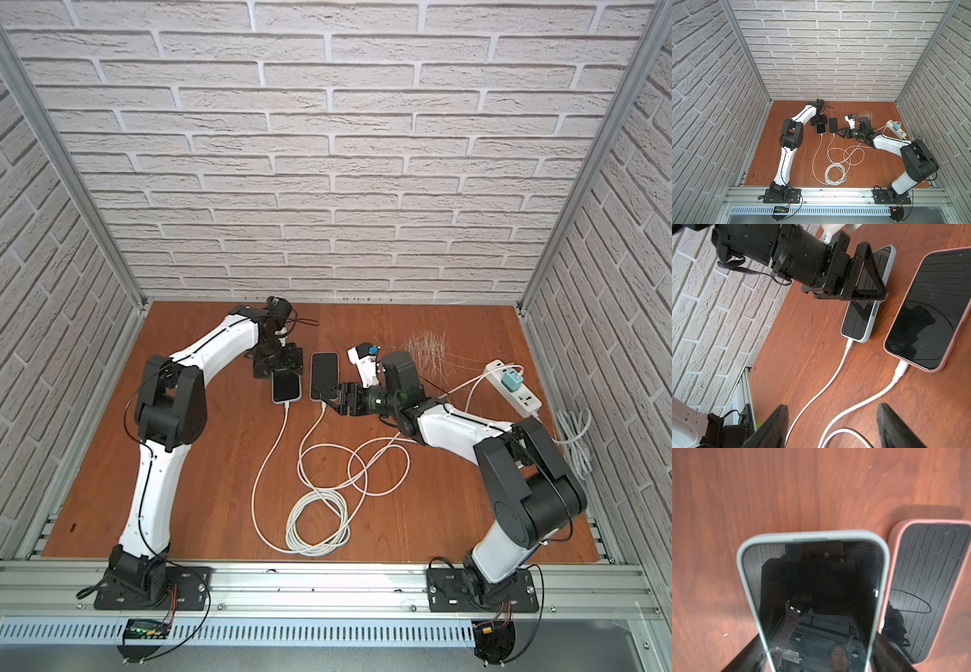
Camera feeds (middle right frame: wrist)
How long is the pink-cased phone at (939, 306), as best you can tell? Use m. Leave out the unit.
0.153
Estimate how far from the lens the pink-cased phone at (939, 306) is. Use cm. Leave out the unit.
17.1
